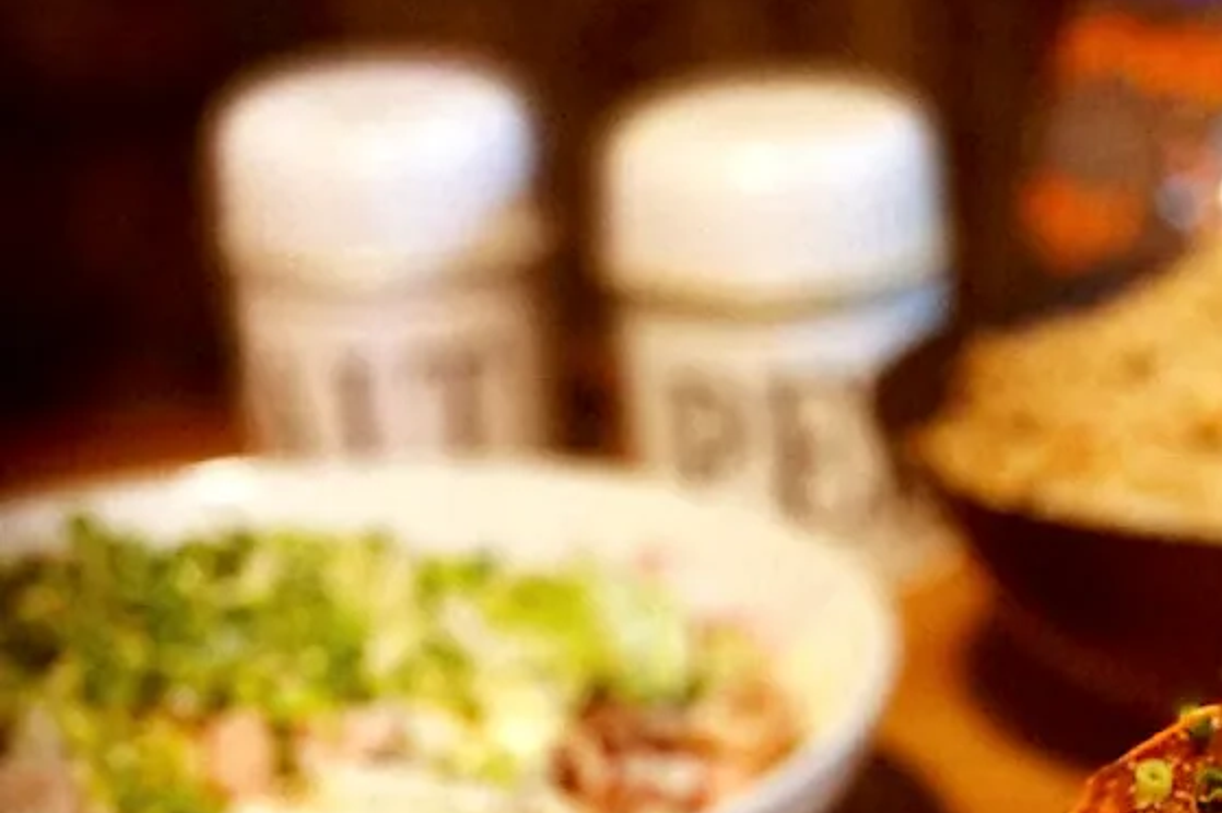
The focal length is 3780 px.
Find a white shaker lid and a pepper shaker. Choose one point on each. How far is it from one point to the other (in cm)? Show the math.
White shaker lid: at (772, 191), depth ≈ 72.5 cm
Pepper shaker: at (777, 287), depth ≈ 72.7 cm
Gap across the image ≈ 1.8 cm
Depth gap = 72.7 − 72.5 = 0.2 cm
Straight-line distance = √(gap across the image² + depth gap²) = √(1.8² + 0.2²) = 1.8 cm
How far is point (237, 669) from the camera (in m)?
0.623
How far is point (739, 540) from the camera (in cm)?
67.9
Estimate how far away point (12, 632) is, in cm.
63.5
